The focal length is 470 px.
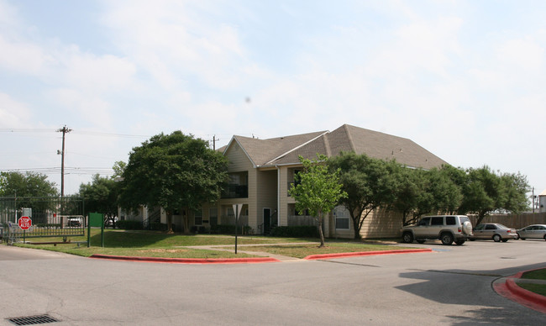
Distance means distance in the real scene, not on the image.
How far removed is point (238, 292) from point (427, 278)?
608 centimetres

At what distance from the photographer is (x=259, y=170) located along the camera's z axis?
1551 inches

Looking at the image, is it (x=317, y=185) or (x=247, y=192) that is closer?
(x=317, y=185)

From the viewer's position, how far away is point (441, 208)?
35219 millimetres

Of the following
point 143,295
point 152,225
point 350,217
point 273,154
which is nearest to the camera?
point 143,295

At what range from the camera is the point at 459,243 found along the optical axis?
101 feet

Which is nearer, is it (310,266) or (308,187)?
(310,266)

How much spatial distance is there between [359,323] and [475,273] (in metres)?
8.93

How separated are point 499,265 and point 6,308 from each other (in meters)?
16.5

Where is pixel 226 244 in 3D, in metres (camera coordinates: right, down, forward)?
(-2.80, 4.93, 28.28)

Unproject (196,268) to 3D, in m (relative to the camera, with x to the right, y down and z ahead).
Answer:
(-2.50, 3.43, 15.31)

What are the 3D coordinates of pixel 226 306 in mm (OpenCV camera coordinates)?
(-872, 2678, 8789)

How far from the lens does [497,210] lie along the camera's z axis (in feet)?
134

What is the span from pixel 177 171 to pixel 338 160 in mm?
12626

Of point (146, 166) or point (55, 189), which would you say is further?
point (55, 189)

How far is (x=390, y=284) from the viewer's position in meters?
12.1

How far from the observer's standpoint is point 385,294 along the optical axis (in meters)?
10.5

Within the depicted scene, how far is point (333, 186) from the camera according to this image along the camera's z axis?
25.1m

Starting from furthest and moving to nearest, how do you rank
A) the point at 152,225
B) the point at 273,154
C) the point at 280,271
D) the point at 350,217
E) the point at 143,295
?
the point at 152,225
the point at 273,154
the point at 350,217
the point at 280,271
the point at 143,295

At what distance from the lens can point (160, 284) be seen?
11422 mm

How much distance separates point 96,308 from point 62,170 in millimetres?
48081

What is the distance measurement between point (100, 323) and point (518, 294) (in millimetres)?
8804

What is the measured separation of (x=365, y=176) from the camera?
29703 millimetres
